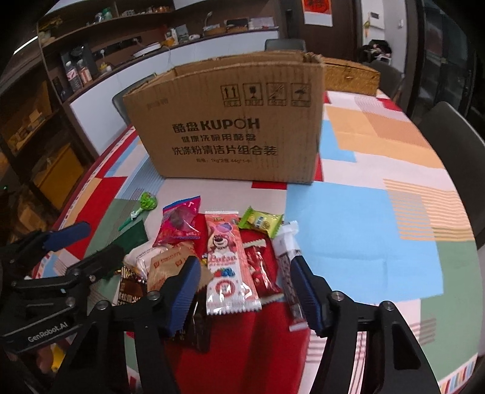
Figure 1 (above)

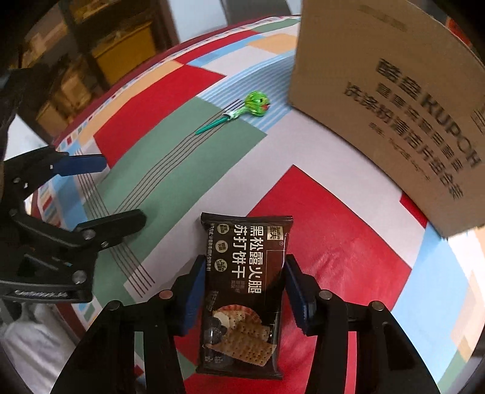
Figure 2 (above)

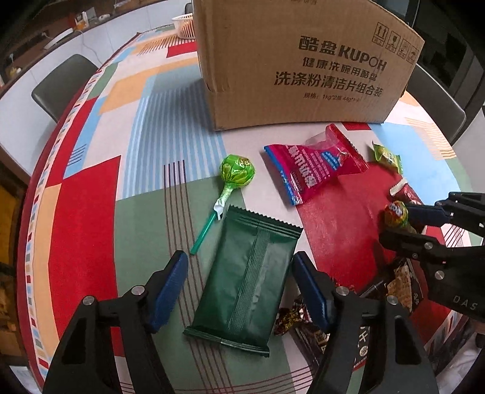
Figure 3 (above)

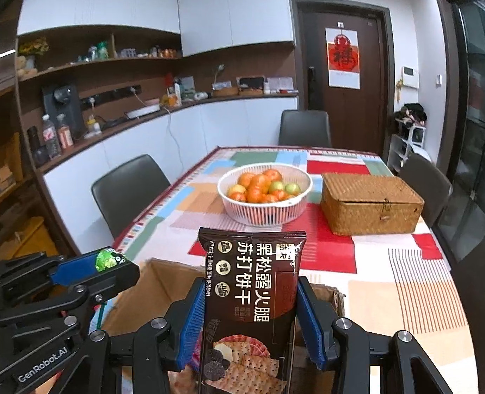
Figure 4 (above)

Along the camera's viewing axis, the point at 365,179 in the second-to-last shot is 149mm out.
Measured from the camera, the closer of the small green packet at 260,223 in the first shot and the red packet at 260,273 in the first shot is the red packet.
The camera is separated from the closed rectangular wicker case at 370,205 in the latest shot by 414mm.
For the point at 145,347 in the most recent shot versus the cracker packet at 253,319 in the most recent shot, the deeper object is the cracker packet at 253,319 in the most recent shot.
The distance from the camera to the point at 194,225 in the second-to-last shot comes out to 130mm.
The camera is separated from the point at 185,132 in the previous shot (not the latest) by 169mm.
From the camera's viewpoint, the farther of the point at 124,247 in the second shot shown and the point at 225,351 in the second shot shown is the point at 124,247 in the second shot shown.
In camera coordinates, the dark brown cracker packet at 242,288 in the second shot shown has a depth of 96mm.
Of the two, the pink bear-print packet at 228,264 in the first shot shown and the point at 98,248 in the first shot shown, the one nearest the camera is the pink bear-print packet at 228,264 in the first shot shown.
